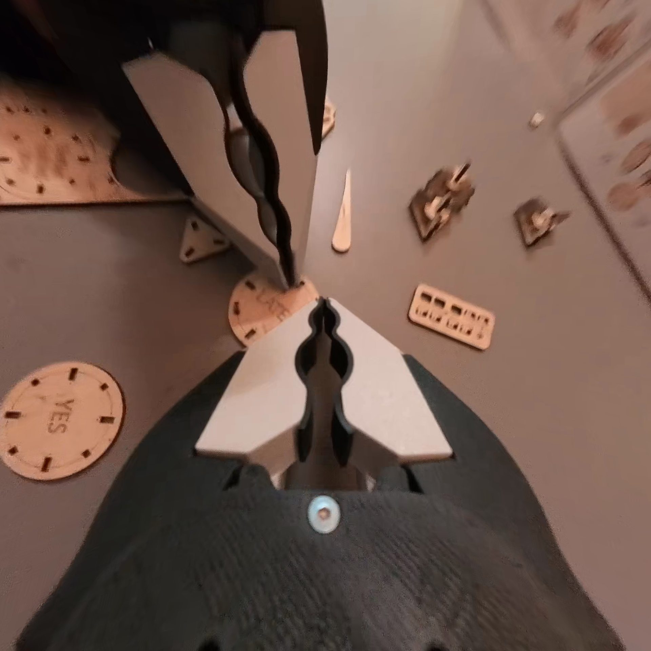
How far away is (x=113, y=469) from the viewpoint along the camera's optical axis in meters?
0.13

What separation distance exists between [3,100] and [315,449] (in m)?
0.28

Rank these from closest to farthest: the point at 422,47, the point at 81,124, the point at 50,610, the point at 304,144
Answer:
1. the point at 50,610
2. the point at 304,144
3. the point at 81,124
4. the point at 422,47

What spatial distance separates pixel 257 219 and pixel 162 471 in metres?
0.10

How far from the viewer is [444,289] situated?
177 mm

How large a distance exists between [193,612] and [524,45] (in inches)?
15.19

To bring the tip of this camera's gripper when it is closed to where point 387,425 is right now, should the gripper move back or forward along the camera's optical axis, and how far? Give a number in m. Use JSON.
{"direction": "back", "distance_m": 0.082}

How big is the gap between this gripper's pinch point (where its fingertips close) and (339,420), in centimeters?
8.9

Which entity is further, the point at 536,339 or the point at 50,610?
the point at 536,339

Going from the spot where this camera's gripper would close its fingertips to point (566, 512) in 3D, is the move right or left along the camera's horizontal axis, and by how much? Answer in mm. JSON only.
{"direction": "right", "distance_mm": 134}

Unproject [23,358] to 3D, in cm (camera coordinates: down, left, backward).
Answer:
(1.6, 15.0, -13.6)

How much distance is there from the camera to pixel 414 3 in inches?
9.33

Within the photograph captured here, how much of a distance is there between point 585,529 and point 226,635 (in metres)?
0.21

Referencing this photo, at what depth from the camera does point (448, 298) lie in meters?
0.17

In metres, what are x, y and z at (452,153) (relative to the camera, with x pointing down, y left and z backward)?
(-0.128, -0.095, -0.204)

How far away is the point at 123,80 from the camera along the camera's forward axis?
8.9 cm

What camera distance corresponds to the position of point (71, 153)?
162mm

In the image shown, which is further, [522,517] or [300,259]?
[300,259]

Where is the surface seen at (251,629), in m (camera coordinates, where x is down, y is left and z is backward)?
(0.042, 0.010, -0.038)

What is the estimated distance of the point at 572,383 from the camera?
0.17 m

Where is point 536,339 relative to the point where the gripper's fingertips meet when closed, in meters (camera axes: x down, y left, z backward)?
(0.024, -0.136, -0.024)

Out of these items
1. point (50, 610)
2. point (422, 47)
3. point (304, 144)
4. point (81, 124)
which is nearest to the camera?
point (50, 610)

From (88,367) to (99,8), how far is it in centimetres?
13.8

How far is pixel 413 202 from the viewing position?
0.18 m

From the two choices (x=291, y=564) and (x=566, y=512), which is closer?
(x=291, y=564)

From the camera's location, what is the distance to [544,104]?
0.23 m
